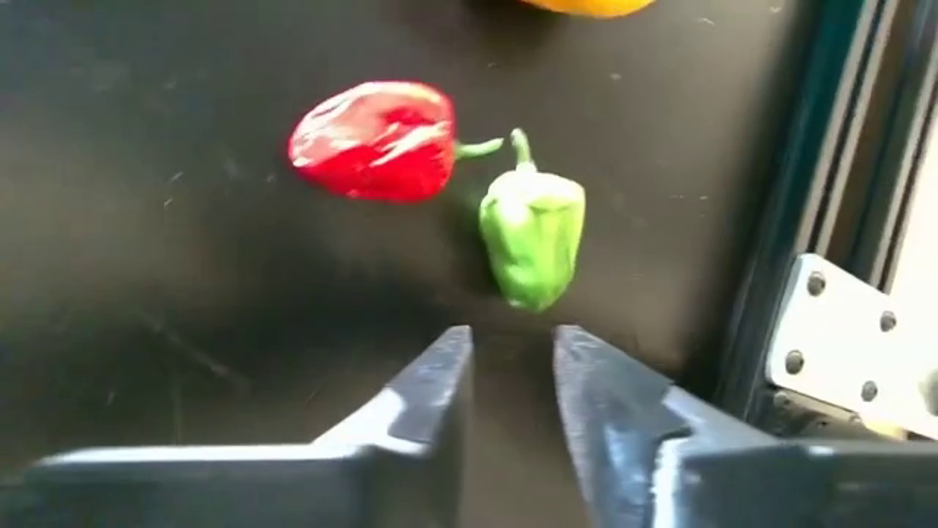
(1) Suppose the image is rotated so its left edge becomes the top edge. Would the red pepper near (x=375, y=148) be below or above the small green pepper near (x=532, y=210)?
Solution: Above.
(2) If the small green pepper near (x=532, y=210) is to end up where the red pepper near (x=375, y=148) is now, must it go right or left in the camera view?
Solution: Left.
